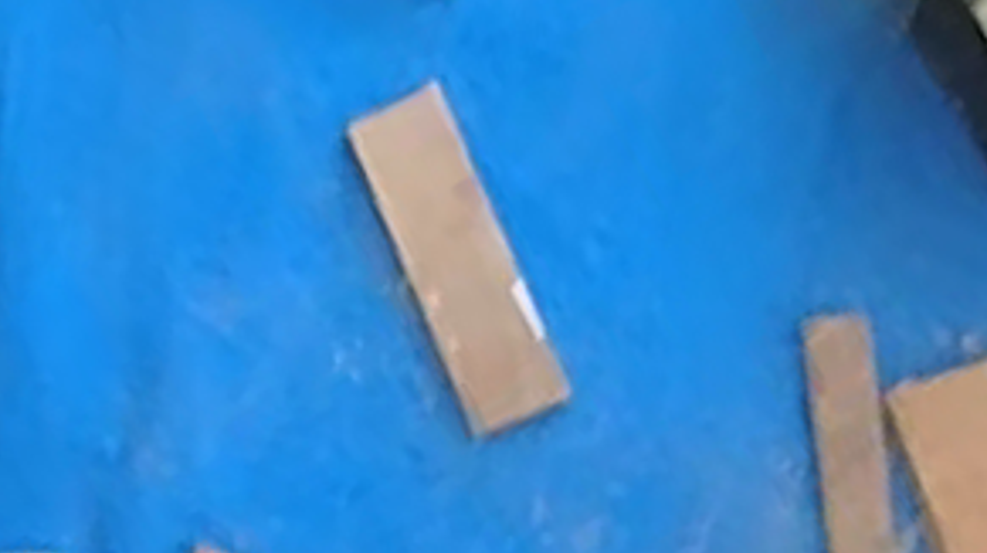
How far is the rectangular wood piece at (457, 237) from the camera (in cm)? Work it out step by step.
Endpoints: (388, 103), (525, 421)
True span ~ 26.5 cm
Span in the image = sqrt((525 - 388)**2 + (421 - 103)**2) = 346 px
Focal length ~ 1970 px
Depth = focal length * true span / span in the image = 1970 * 26.5 / 346 = 150.9 cm
